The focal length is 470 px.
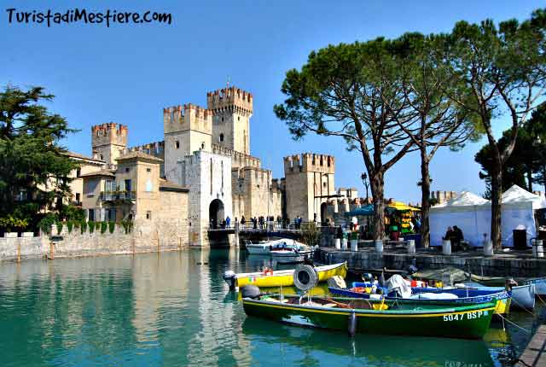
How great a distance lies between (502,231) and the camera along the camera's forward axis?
1766cm

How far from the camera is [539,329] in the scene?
294 inches

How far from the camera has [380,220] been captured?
813 inches

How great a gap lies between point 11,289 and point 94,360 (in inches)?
395

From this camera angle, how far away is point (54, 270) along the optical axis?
76.2 ft

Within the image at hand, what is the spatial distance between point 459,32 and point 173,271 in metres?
16.3

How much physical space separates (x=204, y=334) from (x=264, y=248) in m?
23.0

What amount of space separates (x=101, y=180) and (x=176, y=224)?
6.75 m

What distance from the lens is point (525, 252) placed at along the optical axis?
15961mm

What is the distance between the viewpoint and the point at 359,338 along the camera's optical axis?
32.5 feet

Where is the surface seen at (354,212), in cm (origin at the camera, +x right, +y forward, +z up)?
(418, 2409, -147)

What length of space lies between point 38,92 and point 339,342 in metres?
27.7

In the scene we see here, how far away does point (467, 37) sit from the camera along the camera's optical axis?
54.5ft

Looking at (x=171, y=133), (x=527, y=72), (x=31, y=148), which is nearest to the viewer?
(x=527, y=72)

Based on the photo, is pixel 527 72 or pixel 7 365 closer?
pixel 7 365

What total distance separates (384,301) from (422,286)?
2.15 m

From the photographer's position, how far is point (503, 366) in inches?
314

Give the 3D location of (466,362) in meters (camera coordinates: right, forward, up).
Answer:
(3.46, 8.40, -3.20)

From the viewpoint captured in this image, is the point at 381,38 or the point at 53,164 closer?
the point at 381,38

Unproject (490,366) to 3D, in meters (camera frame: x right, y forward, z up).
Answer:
(3.76, 8.13, -3.17)

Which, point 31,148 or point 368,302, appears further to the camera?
point 31,148

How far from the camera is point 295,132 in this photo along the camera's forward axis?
22.7m

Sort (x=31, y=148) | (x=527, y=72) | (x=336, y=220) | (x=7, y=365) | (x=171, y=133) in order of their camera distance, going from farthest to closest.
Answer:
(x=171, y=133), (x=336, y=220), (x=31, y=148), (x=527, y=72), (x=7, y=365)
